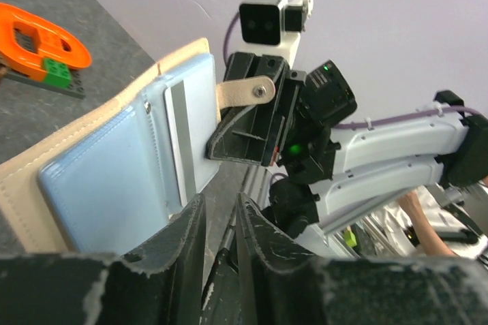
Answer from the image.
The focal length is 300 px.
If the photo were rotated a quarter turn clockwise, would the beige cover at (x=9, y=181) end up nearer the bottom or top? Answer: top
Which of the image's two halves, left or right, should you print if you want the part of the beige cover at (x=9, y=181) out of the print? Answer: right
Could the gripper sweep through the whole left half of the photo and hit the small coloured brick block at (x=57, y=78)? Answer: yes
